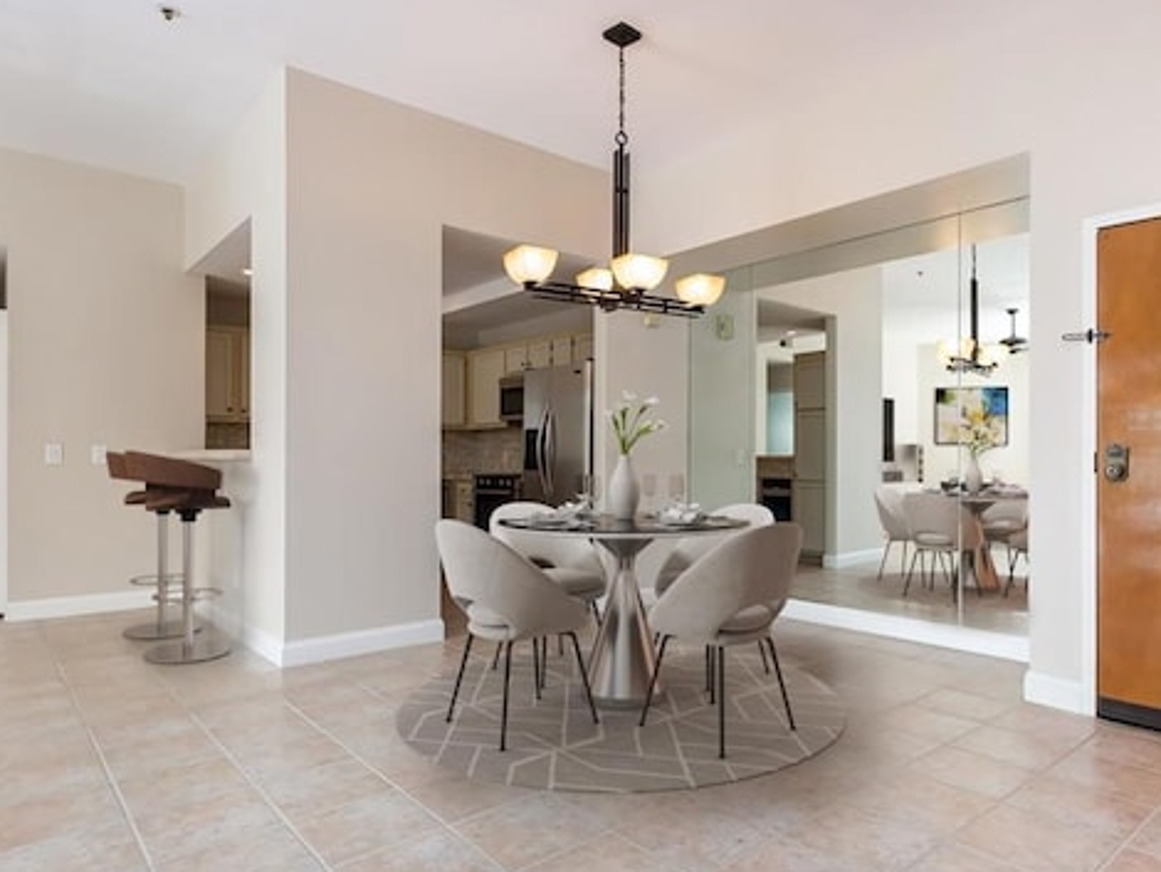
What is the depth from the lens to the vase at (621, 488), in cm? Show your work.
Edges: (627, 454), (619, 521)
Real span across the view ≈ 29.7 cm
Span in the image = √((627 − 619)² + (521 − 454)²) = 67 px
Focal length ≈ 750 px
Distance from the camera = focal length × real span ÷ span in the image = 750 × 29.7 ÷ 67 = 332.5 cm
